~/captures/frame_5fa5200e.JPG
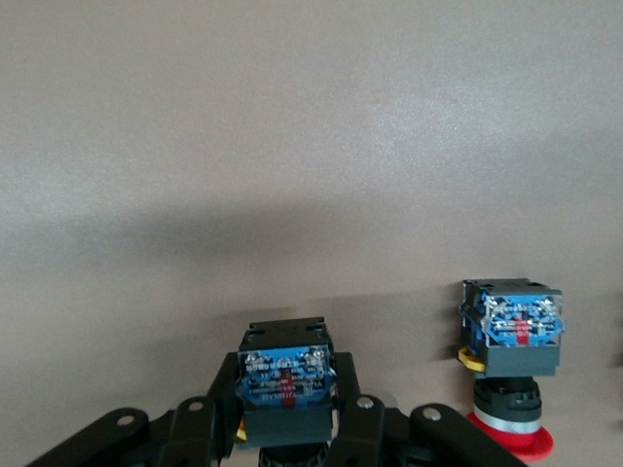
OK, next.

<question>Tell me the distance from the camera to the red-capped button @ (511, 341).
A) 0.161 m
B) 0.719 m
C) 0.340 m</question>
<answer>A</answer>
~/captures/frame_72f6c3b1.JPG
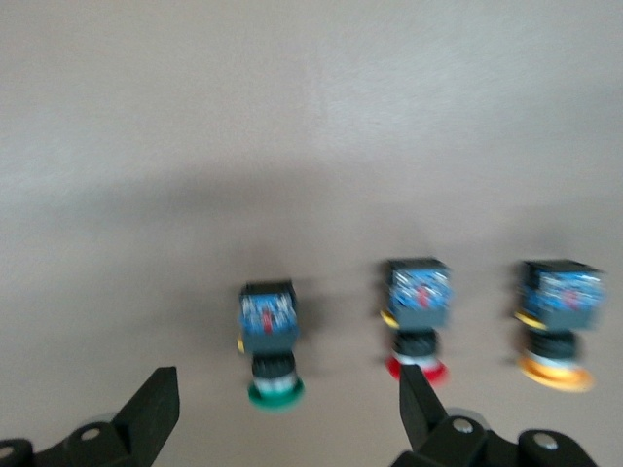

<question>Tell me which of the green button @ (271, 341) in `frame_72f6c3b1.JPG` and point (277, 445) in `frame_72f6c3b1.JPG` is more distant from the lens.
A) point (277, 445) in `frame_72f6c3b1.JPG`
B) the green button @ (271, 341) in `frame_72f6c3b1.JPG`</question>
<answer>A</answer>
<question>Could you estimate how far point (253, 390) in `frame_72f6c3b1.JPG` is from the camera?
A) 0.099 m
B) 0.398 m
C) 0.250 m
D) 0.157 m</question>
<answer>C</answer>
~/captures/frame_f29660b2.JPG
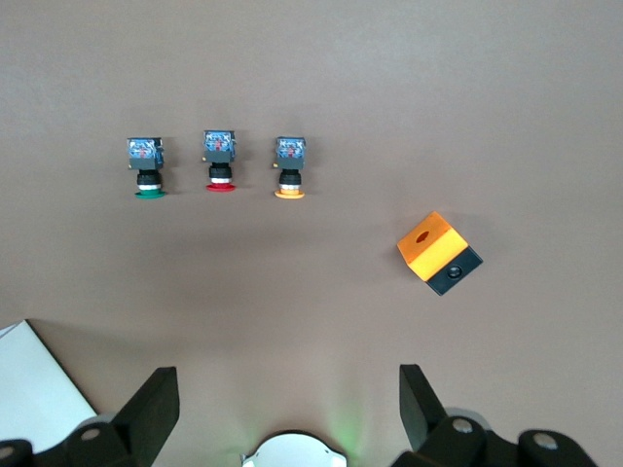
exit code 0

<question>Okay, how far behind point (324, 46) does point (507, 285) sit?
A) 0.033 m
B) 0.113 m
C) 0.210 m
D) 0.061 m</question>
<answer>B</answer>
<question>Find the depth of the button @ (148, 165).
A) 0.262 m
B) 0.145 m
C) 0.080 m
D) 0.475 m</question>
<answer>D</answer>
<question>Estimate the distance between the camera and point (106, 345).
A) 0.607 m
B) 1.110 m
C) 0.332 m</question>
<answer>A</answer>
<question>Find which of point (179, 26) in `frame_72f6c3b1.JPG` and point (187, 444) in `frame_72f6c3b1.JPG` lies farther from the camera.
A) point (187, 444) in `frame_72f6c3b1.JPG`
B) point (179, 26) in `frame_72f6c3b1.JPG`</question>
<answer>A</answer>
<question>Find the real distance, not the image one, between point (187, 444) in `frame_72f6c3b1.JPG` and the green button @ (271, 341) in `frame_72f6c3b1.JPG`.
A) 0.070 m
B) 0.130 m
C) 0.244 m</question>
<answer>B</answer>
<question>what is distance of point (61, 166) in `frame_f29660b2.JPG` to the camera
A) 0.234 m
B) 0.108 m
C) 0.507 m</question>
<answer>C</answer>
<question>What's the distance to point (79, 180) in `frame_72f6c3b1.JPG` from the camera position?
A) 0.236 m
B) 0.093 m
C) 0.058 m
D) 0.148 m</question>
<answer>A</answer>
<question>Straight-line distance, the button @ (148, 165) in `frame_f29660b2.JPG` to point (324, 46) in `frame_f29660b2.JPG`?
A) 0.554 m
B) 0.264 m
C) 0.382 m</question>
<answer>B</answer>
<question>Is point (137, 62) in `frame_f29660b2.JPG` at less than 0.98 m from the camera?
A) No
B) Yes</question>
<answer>B</answer>
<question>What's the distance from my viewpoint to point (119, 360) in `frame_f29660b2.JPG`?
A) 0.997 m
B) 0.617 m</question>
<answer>B</answer>
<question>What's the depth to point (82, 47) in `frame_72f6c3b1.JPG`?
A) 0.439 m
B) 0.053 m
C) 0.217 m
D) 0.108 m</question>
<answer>C</answer>
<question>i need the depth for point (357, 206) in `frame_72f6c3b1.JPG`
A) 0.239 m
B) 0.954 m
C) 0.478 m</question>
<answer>A</answer>
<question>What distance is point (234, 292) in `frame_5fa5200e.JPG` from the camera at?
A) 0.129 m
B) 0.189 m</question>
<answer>B</answer>
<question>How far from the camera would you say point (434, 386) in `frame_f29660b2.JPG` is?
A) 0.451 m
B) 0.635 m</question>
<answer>B</answer>
